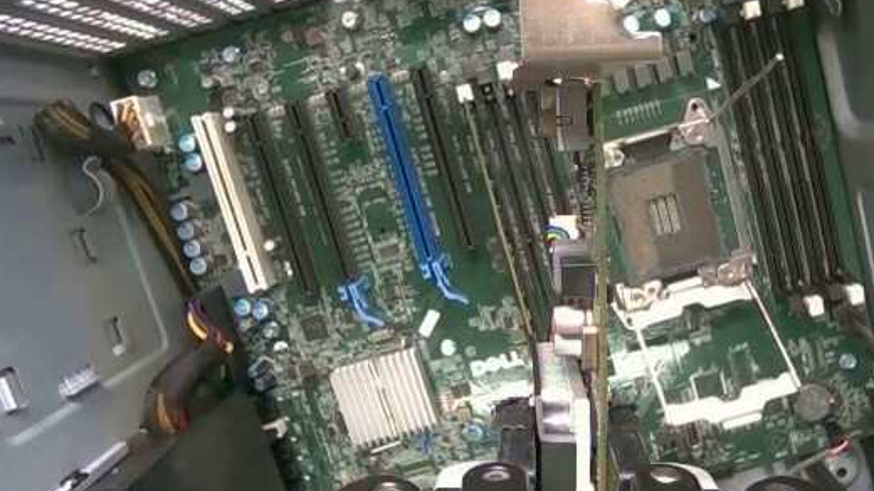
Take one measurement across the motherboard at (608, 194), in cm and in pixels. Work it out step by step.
Real span: about 30.5 cm
Edge pixels: (238, 323), (828, 118)
Apparent span = sqrt((828 - 238)^2 + (323 - 118)^2) = 625 px
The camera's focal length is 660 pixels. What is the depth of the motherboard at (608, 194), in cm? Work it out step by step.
Distance = focal length * real span / apparent span = 660 * 30.5 / 625 = 32.2 cm
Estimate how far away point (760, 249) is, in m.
0.329
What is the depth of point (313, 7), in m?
0.309
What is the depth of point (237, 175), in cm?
31.2
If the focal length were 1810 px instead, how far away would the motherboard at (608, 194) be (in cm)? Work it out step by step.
Distance = focal length * real span / apparent span = 1810 * 30.5 / 625 = 88.3 cm
